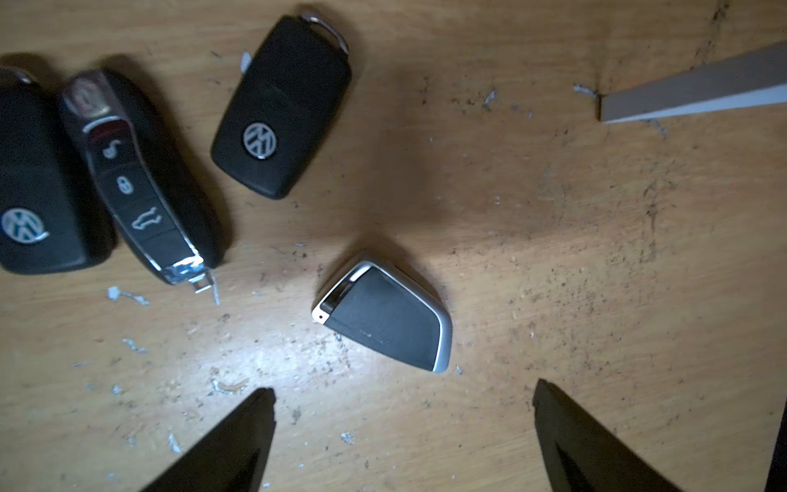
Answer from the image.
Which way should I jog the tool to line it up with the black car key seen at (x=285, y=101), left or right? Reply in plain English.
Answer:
Relative to the end effector, the black car key seen at (x=285, y=101) falls on the left.
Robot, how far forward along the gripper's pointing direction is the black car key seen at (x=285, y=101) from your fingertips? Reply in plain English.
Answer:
The along-axis distance from the fingertips to the black car key seen at (x=285, y=101) works out to 5.4 cm.
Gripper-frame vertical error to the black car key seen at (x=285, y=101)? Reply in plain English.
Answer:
For the arm to point straight at the black car key seen at (x=285, y=101), its up/down shift in the gripper's frame is 8.6 cm up.
